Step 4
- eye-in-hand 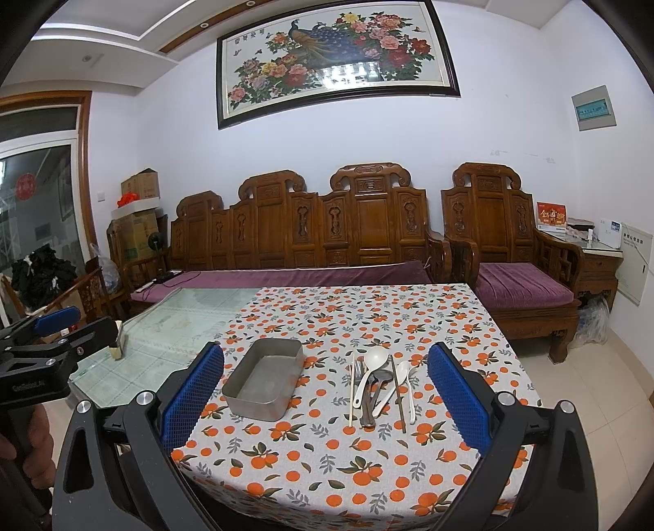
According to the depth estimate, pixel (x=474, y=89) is 114 centimeters from the camera.
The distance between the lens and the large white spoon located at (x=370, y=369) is 51 centimeters.
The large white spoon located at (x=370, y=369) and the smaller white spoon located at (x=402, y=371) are 7 centimeters apart.
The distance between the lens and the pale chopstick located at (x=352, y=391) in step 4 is 47 centimeters.
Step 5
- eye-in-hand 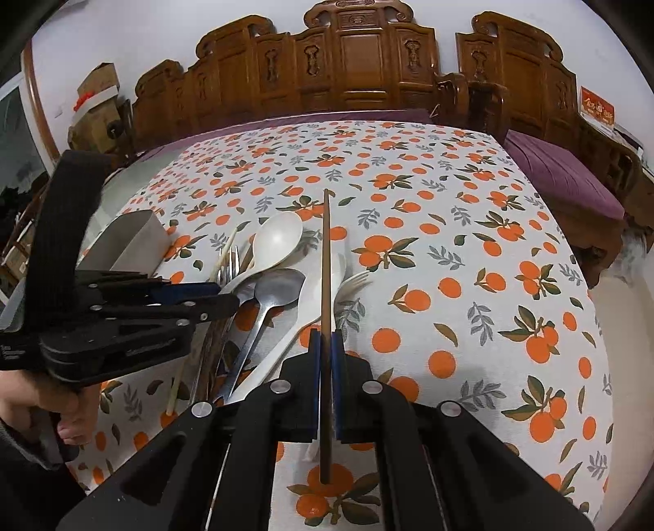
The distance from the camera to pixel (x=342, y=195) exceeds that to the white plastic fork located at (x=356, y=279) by 9 centimeters.
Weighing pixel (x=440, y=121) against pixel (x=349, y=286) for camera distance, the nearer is pixel (x=349, y=286).
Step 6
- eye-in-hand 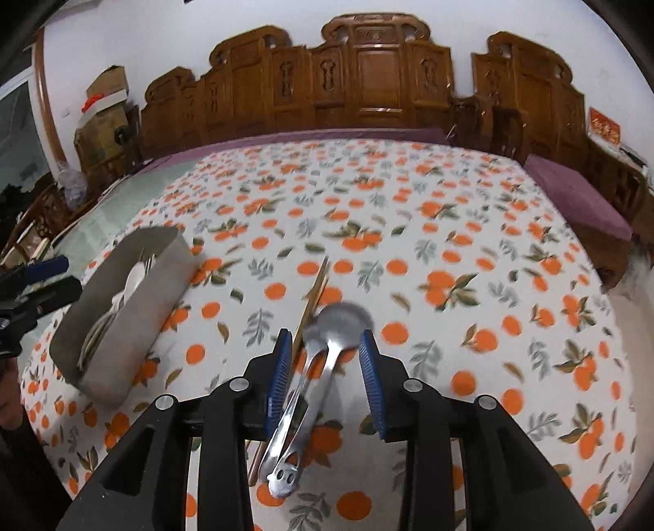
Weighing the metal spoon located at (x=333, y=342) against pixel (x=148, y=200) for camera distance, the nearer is the metal spoon located at (x=333, y=342).
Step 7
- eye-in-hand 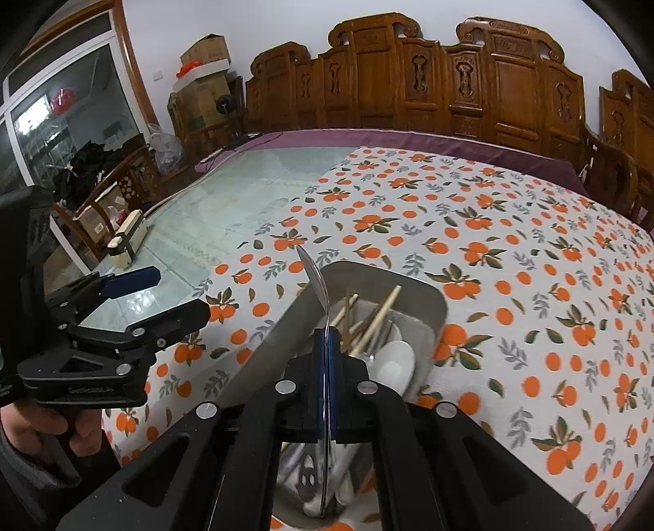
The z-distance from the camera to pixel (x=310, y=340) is 25 centimeters.
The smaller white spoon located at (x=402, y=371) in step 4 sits 48 centimeters from the camera.
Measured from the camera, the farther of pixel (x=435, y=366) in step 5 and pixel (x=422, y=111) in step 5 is pixel (x=422, y=111) in step 5.
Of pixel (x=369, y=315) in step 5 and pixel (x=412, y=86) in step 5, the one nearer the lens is pixel (x=369, y=315) in step 5.
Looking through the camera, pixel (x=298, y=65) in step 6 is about 94 centimeters away.
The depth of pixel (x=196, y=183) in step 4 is 184 centimeters.
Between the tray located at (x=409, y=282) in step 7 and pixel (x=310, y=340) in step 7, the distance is 11 centimeters.
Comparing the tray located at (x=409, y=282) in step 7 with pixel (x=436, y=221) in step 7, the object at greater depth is pixel (x=436, y=221) in step 7.
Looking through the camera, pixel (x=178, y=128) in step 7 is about 146 centimeters away.
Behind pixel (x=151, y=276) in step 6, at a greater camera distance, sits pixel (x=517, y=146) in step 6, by 28 centimeters.
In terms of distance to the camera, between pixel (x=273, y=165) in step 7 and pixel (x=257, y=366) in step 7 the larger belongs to pixel (x=273, y=165) in step 7.
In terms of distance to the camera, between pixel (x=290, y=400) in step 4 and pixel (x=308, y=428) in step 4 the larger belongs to pixel (x=290, y=400) in step 4.
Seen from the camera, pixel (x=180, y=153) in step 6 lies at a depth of 132 centimeters.
